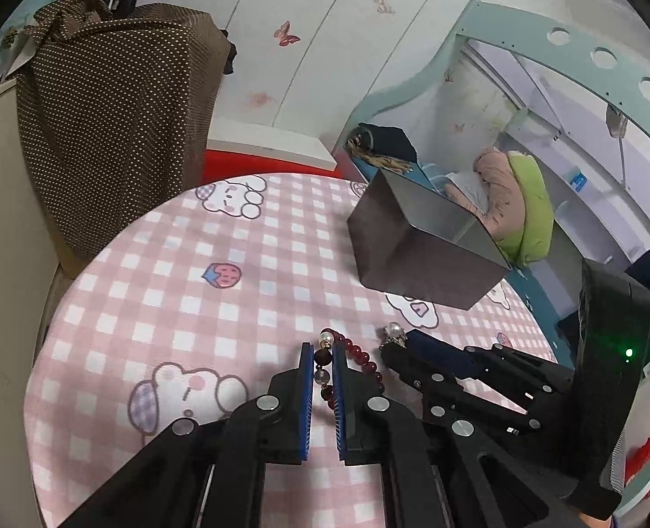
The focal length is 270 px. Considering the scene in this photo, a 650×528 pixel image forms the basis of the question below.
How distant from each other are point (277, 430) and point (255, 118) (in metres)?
1.464

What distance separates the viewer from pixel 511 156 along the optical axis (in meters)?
1.222

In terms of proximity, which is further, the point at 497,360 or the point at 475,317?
the point at 475,317

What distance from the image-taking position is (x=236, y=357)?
142 mm

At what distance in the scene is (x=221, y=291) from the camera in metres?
0.167

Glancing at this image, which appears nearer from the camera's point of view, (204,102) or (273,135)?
(204,102)

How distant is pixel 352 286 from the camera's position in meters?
0.220

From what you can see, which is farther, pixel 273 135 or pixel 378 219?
pixel 273 135

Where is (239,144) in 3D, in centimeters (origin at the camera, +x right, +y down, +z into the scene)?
(-35.4, -50.3, 103.7)

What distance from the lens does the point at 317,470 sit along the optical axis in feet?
0.369

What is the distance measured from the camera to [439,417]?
6.9 cm

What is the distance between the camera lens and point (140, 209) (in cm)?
55.8

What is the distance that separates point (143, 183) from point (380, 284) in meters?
0.591

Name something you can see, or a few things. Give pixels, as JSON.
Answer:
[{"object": "dark red bead bracelet", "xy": [361, 361]}]

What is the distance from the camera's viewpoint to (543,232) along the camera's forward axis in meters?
1.175

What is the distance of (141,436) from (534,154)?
7.275ft

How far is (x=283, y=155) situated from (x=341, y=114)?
491mm

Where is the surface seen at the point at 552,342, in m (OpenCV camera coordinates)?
(1.154, 0.372, 0.990)
